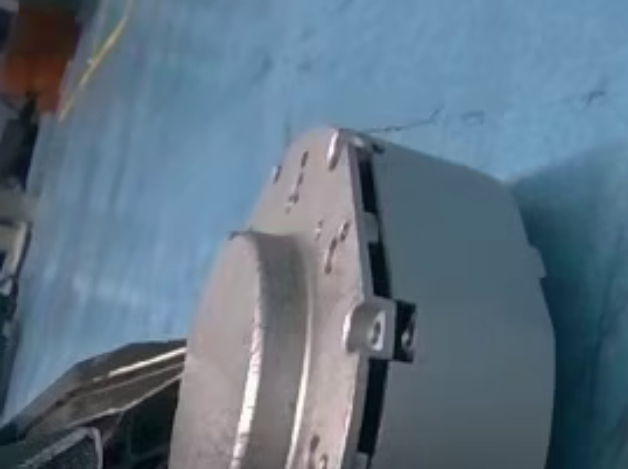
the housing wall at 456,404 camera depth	12.0 cm
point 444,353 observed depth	11.9 cm
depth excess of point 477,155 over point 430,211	5.8 cm
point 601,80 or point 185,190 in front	point 601,80
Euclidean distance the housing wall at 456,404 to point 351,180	3.3 cm
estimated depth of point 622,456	12.8 cm
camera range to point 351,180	12.5 cm
